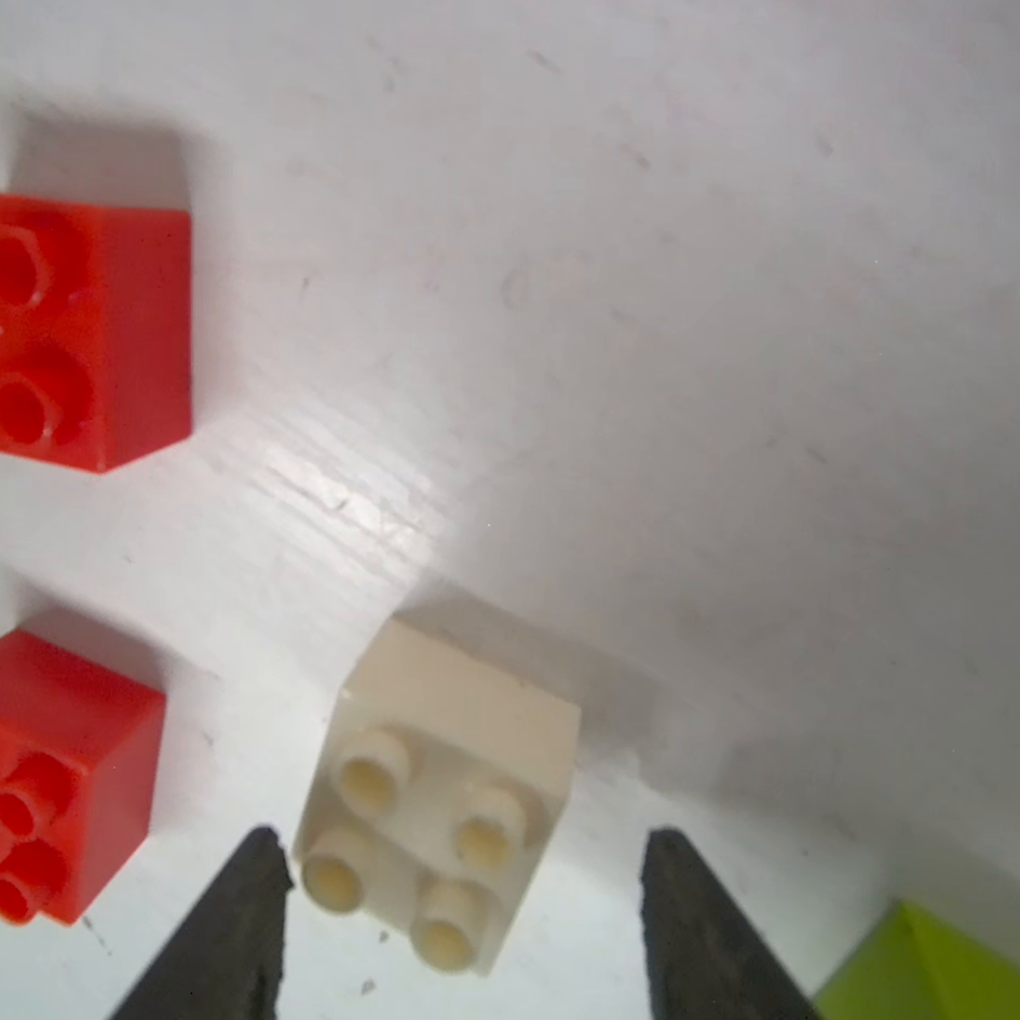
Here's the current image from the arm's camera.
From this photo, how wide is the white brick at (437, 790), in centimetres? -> 3.0 centimetres.
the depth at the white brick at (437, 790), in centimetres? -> 9.0 centimetres.
